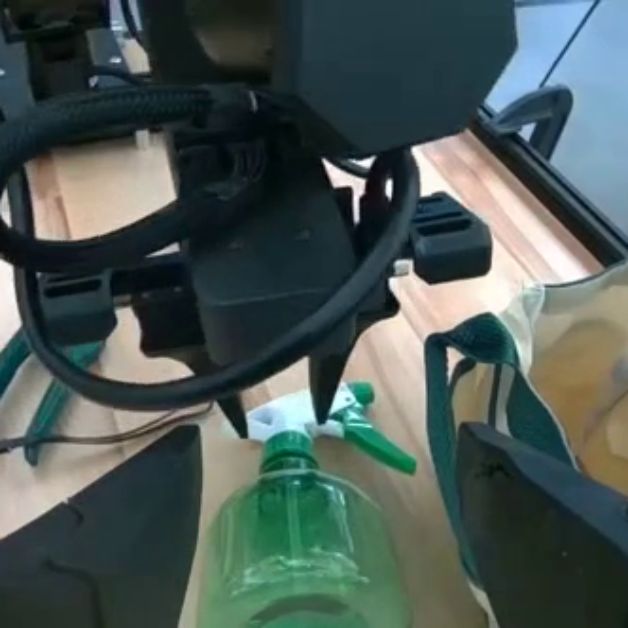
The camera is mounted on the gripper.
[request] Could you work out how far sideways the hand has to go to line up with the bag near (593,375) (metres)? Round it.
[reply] right 0.14 m
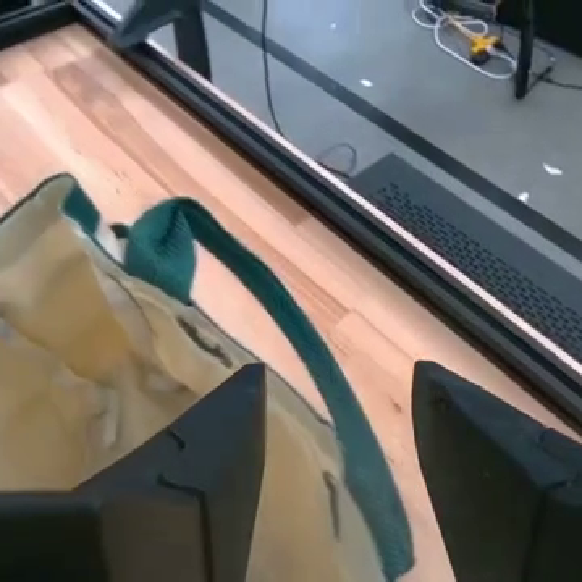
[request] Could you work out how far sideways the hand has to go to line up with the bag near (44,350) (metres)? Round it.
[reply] left 0.12 m
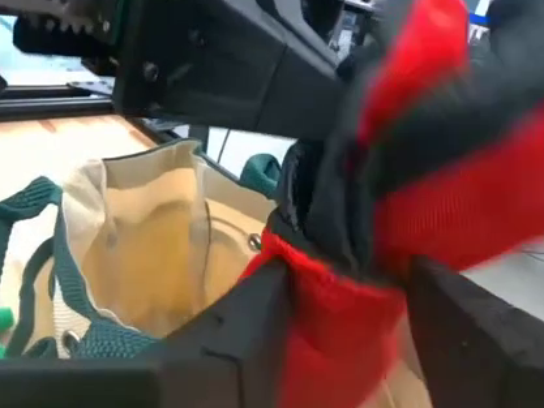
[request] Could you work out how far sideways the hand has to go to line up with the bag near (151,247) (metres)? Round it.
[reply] left 0.11 m
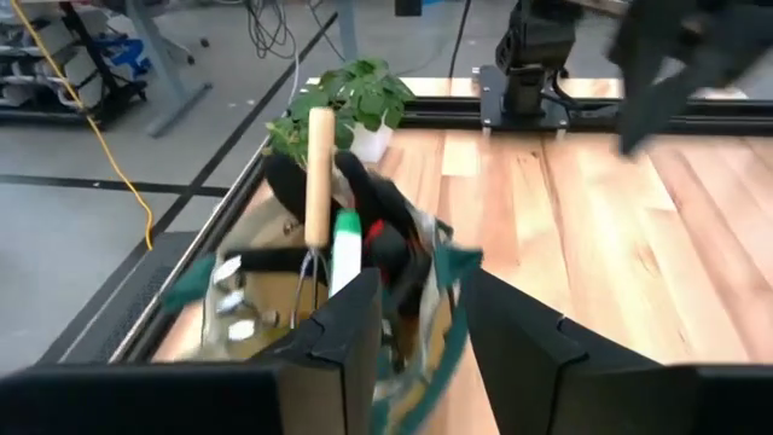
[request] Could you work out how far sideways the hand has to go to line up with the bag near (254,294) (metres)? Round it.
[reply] left 0.10 m
